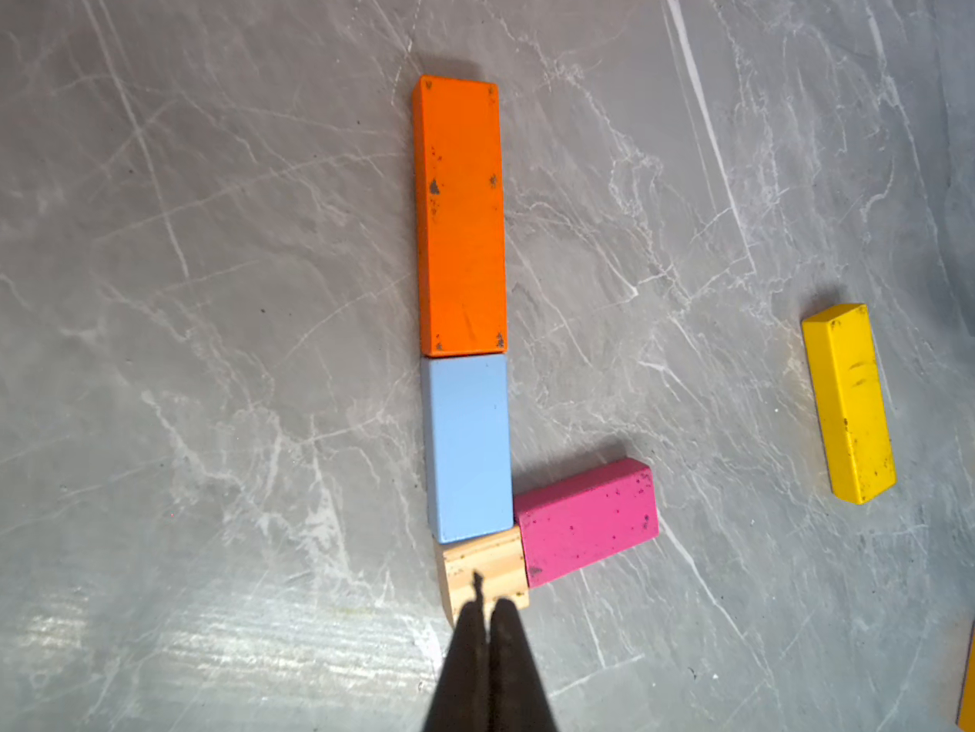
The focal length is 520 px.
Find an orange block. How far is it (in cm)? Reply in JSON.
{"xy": [459, 145], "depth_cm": 17.8}
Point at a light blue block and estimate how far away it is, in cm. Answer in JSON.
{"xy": [464, 386], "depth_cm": 18.0}
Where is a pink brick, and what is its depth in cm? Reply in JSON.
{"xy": [593, 514], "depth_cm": 20.1}
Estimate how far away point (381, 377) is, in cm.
18.5
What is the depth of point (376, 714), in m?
0.188
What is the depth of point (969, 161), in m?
0.308
